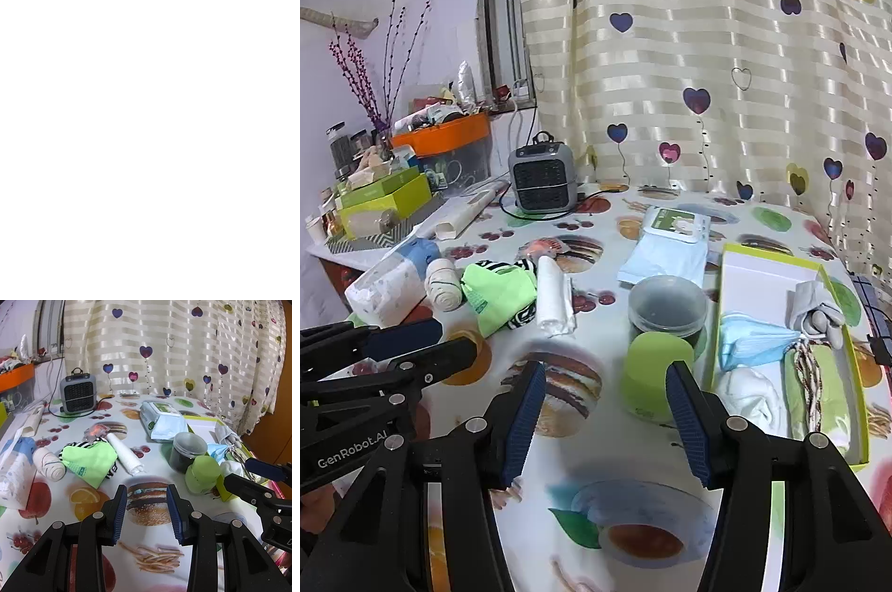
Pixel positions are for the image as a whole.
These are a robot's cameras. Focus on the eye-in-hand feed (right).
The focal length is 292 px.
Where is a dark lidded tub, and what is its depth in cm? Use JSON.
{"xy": [669, 311], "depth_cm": 23.5}
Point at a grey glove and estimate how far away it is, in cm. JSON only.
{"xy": [815, 314], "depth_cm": 23.7}
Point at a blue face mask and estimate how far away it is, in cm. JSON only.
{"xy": [751, 344], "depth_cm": 23.0}
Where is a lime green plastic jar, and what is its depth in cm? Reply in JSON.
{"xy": [654, 374], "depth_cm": 18.8}
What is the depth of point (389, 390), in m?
0.095
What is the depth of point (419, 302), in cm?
35.4
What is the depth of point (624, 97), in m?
0.529
